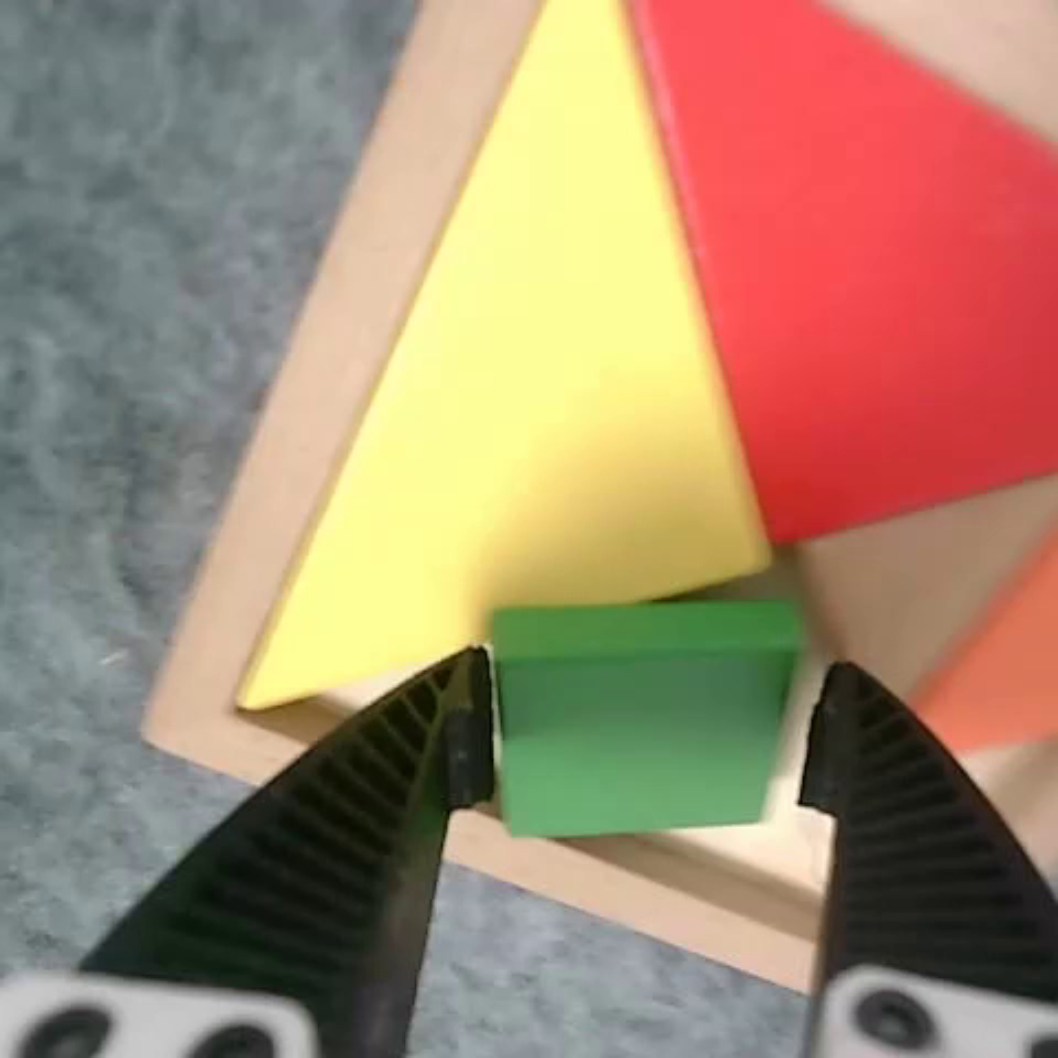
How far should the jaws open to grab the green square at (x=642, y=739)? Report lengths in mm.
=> 38
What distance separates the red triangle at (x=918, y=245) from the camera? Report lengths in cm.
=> 11.0
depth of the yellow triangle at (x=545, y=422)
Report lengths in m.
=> 0.118
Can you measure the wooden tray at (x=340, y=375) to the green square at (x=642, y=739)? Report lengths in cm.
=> 6.0
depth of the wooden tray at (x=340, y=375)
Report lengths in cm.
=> 11.4
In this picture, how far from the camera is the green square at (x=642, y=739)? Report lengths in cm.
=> 13.0
